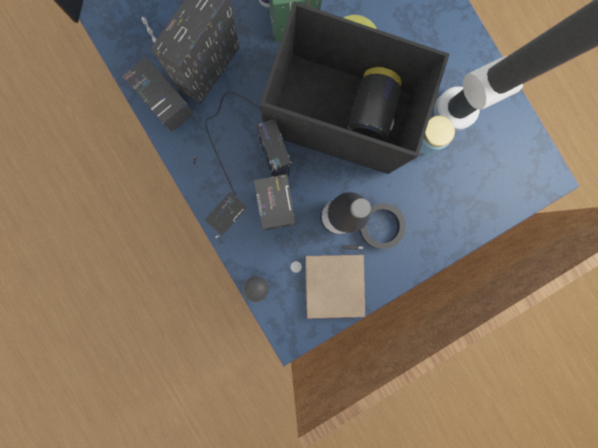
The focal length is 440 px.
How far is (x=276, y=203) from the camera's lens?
2.775ft

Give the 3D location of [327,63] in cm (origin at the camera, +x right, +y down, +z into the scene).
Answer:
(6.4, -36.4, 100.1)

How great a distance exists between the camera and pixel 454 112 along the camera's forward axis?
0.974 meters

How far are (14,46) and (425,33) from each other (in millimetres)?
1537

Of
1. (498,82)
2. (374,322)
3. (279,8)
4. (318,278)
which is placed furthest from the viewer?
(374,322)

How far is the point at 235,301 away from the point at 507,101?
1.136 metres

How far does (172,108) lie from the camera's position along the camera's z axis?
36.22 inches

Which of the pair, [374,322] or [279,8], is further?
[374,322]

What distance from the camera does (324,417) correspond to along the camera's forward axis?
2.594 feet

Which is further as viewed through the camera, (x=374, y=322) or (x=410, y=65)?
(x=374, y=322)

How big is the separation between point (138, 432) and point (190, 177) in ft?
3.795

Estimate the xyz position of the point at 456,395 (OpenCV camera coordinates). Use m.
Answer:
(0.610, 0.665, 1.709)

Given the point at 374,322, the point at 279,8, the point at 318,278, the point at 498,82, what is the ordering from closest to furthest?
the point at 498,82 → the point at 279,8 → the point at 318,278 → the point at 374,322

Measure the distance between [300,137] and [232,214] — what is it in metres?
0.235

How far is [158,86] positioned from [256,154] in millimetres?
249

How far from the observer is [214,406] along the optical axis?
5.464 feet

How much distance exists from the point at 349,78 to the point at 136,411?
1416mm

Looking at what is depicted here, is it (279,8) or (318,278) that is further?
(318,278)

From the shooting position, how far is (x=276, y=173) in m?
0.901

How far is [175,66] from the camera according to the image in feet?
2.632

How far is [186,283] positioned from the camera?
5.499 ft

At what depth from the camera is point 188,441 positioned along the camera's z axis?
1657 millimetres

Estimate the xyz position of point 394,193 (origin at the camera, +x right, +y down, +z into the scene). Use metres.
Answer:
(0.220, -0.070, 1.018)
